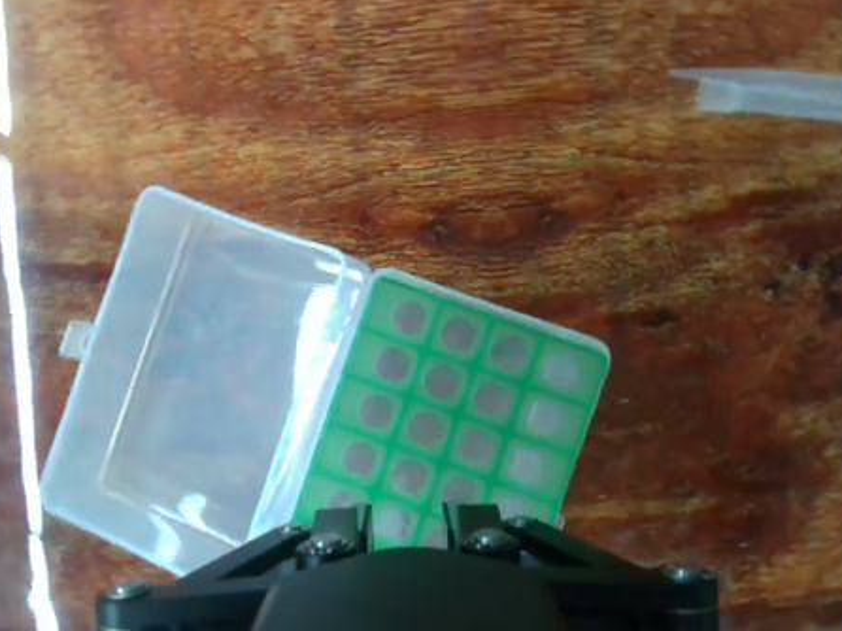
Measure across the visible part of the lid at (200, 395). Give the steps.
Physical size ≈ 17.0 cm
Opposite edges: (144, 556), (260, 228)
Size in the image = √((260 − 144)² + (556 − 228)²) = 348 px
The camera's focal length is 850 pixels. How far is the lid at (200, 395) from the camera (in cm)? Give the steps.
Distance from the camera = focal length × physical size ÷ size in the image = 850 × 17.0 ÷ 348 = 41.5 cm
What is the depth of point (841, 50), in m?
0.41
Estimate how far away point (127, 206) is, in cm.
41.9
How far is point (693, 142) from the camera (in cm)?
40.8
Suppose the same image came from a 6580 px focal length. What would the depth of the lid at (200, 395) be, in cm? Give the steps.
Distance from the camera = focal length × physical size ÷ size in the image = 6580 × 17.0 ÷ 348 = 321.4 cm
